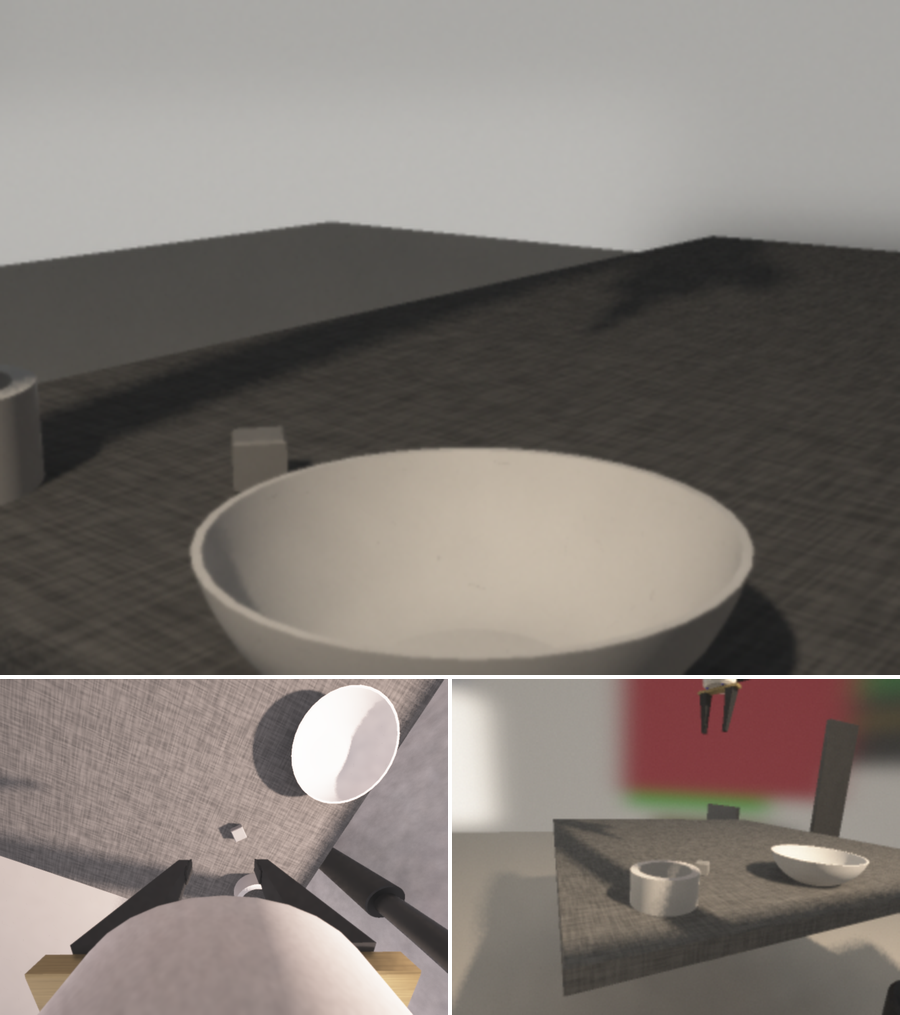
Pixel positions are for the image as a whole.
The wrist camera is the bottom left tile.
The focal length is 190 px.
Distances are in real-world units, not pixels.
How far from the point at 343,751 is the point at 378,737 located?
49 millimetres

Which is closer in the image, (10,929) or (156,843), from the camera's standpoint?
(156,843)

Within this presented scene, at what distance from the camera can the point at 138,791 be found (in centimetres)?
36.3

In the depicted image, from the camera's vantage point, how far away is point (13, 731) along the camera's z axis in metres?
0.33

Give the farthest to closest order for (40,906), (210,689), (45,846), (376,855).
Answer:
(40,906) > (376,855) > (45,846) > (210,689)

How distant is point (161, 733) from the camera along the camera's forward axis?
330 millimetres

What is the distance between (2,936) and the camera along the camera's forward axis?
127.8 cm

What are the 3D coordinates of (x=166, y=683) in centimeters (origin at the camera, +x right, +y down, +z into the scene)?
(-9.6, -26.9, 30.6)

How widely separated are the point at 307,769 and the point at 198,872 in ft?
1.00

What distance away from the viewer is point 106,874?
0.42m

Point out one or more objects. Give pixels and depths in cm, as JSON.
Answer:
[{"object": "bowl", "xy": [345, 743], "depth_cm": 33.3}, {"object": "block", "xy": [238, 833], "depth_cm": 36.6}]

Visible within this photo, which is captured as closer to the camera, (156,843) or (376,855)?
(156,843)

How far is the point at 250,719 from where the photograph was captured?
324mm

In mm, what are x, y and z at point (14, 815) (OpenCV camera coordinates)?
(-425, -64, 378)

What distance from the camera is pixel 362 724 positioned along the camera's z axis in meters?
0.31

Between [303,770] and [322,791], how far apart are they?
0.05 m

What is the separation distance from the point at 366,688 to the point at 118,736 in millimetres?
398

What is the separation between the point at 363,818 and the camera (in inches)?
29.57
